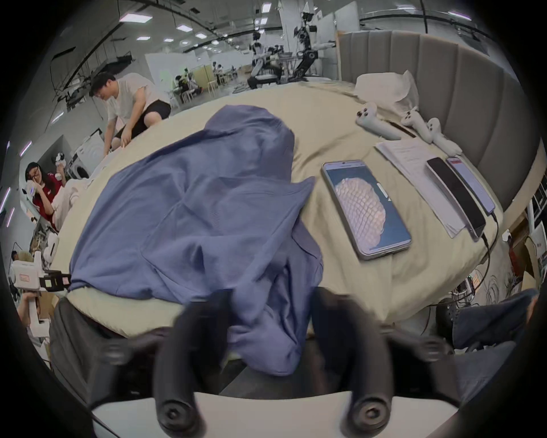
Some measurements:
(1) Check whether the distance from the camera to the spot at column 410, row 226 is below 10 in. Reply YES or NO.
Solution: YES
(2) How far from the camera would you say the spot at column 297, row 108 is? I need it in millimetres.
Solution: The camera is 408 mm from the spot at column 297, row 108.
